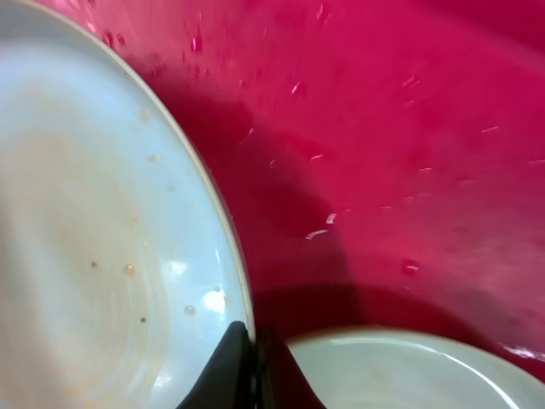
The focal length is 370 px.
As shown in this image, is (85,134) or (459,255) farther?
(459,255)

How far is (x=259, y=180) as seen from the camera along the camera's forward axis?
14.4 cm

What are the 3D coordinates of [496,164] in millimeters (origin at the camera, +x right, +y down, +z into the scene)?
(84, -15, 142)

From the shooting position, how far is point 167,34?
0.437 ft

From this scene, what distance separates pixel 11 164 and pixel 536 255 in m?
0.196

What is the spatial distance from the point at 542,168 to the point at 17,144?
0.186 meters

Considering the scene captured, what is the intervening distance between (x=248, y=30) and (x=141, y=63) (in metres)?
0.042

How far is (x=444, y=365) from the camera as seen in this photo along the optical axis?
0.477 ft

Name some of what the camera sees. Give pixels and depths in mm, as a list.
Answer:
- plate (40,227): 121 mm

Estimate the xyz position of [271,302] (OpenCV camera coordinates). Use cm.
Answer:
(0.0, 4.1, 15.4)

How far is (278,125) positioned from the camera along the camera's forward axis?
14.0cm

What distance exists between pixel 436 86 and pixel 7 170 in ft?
0.505

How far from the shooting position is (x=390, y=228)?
14.8cm

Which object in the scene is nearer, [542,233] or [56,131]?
[56,131]

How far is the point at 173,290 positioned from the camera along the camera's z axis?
0.109 metres

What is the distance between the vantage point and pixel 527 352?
157mm

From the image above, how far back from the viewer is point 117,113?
100 mm

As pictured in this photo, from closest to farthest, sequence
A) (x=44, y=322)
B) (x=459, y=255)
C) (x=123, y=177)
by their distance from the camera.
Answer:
1. (x=123, y=177)
2. (x=44, y=322)
3. (x=459, y=255)
